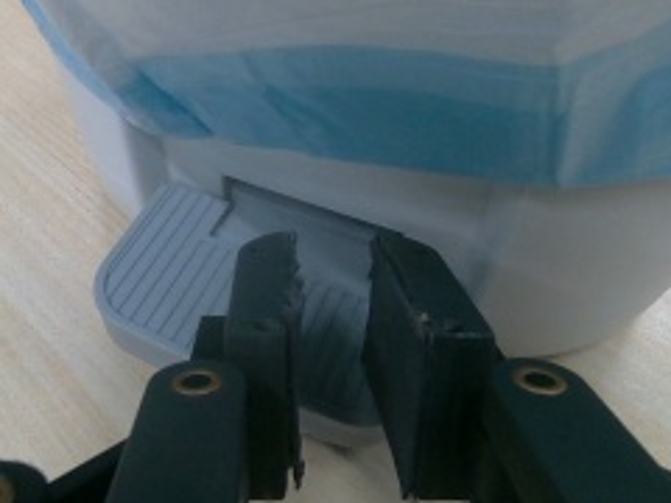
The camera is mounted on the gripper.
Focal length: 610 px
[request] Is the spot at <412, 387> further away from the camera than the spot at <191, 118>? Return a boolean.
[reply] false
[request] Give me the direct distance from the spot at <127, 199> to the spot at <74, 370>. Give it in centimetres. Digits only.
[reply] 4.2
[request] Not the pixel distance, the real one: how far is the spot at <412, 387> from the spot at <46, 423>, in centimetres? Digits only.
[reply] 8.7
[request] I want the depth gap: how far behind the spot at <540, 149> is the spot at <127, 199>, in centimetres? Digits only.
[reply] 6.0
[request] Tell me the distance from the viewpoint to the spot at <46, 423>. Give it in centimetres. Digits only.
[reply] 12.3
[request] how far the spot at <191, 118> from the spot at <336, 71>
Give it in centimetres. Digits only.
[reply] 3.3
